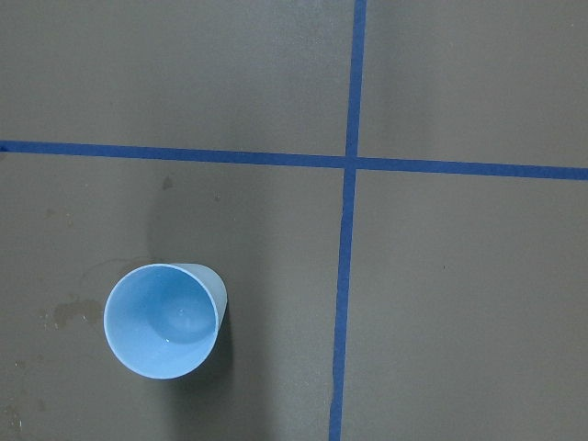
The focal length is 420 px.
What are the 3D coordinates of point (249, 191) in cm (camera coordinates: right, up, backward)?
(-3.8, 2.3, -36.0)

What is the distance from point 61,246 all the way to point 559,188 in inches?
16.76

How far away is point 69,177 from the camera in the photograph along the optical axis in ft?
1.197

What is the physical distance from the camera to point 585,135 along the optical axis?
0.350 meters

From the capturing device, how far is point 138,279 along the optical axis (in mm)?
301

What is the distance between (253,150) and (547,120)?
246mm

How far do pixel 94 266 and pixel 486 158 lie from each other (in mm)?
346

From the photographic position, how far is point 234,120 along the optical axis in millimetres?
359

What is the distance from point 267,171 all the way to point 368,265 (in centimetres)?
11.7

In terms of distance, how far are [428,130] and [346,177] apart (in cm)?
7.8

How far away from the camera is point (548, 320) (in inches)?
13.93

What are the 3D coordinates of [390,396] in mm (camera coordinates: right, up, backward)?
(81, -151, -360)

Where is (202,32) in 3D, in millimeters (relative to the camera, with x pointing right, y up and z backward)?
(-78, 158, -358)

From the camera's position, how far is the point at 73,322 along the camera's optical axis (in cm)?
36.9

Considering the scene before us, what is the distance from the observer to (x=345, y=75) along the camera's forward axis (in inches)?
13.97

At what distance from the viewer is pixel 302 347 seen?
0.362m

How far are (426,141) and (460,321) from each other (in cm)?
15.3

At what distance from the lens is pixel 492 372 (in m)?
0.356
